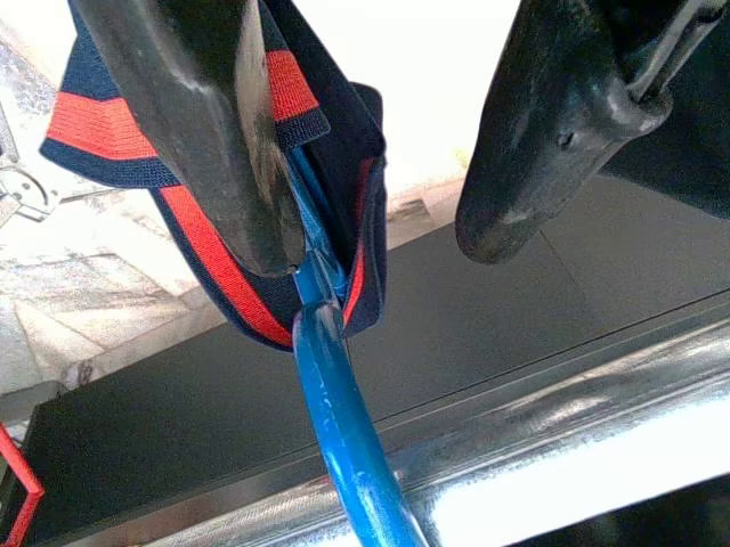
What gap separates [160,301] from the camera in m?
1.073

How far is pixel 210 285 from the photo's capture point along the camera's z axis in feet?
0.451

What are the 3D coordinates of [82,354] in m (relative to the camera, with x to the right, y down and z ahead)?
(-0.725, 0.193, 1.152)

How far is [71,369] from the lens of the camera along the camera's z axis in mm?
1181

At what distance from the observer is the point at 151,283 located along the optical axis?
1030 mm

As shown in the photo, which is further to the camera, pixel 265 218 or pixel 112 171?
pixel 112 171

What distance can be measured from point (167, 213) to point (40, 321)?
117.6 cm

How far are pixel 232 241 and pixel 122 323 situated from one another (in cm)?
117.3

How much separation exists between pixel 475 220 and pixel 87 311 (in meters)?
1.179

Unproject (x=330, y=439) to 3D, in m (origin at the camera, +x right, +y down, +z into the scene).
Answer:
(-0.007, 0.030, 0.086)

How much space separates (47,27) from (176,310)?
24.45 inches

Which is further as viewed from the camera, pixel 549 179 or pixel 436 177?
pixel 436 177

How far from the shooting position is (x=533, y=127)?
0.211ft

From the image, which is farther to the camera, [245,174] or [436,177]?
[436,177]

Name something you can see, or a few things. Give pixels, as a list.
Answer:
- blue hanger [343,446]
- rail [548,457]

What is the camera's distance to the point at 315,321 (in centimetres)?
9.8

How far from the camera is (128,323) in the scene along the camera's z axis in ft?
3.615

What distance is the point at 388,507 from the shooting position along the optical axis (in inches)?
3.12
